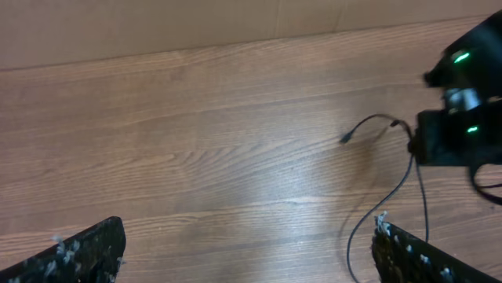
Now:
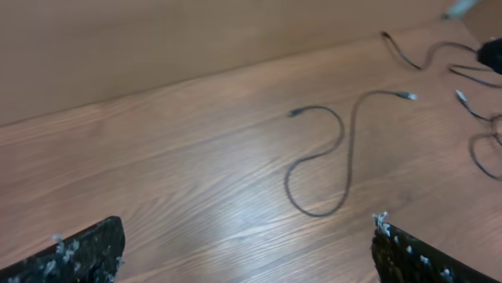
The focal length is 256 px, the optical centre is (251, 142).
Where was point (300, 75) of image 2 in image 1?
[389, 50]
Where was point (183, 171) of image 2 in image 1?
[250, 128]
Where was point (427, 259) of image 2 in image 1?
on the gripper
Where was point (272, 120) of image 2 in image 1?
[349, 94]
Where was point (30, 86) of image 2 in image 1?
[132, 24]
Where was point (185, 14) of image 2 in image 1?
out of view
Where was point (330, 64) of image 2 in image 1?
[427, 44]
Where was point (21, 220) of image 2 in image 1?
[110, 142]
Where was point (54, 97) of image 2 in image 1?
[148, 38]
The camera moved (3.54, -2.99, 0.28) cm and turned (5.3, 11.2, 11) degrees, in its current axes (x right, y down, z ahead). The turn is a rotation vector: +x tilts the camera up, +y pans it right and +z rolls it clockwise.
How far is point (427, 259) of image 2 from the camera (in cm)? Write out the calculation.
In image 1: it moves with the camera, so can't triangulate
Depth by eye ≈ 6.7 cm
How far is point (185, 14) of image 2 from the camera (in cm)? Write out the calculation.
In image 1: out of view, so can't triangulate
Depth by eye ≈ 46.6 cm
